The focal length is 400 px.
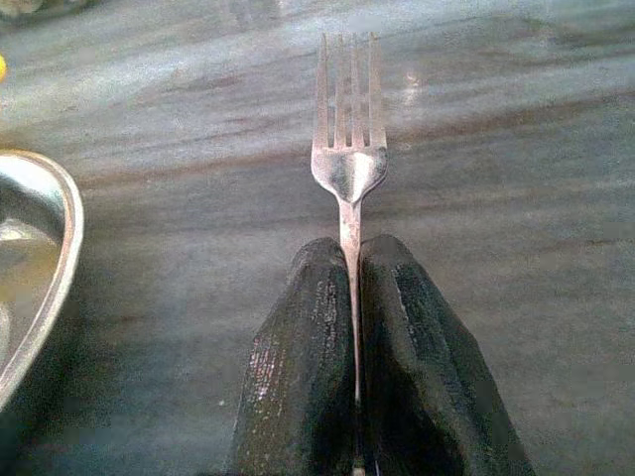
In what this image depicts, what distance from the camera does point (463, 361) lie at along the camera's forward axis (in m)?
0.063

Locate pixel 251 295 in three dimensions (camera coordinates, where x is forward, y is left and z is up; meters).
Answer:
(0.107, 0.018, -0.018)

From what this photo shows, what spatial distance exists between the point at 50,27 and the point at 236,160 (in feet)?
0.933

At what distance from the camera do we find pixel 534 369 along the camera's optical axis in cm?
8.0

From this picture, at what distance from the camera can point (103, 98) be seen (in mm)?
211

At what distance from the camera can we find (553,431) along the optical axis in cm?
7.3

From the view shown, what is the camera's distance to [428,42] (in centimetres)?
17.4

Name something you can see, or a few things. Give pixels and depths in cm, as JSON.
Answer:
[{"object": "silver fork", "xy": [349, 170], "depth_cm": 12.7}]

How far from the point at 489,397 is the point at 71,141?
0.202 m

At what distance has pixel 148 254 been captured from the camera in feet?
0.417

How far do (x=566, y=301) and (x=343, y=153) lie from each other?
2.99 inches

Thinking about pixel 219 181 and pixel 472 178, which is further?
pixel 219 181

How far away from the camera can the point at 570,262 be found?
0.313 feet

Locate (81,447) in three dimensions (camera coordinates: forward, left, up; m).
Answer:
(0.091, 0.054, -0.050)

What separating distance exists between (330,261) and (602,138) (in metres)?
0.093

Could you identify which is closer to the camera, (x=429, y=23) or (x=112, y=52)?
(x=429, y=23)

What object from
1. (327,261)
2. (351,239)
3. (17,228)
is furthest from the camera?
(17,228)

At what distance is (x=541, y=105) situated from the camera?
133 millimetres
